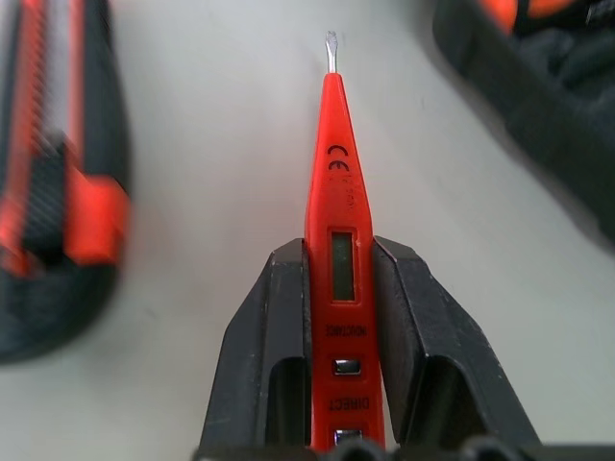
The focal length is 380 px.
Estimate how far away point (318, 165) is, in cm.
9.9
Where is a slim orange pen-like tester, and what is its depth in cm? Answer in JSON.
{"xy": [334, 240], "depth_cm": 8.9}
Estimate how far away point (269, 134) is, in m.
0.12
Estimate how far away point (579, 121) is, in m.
0.10
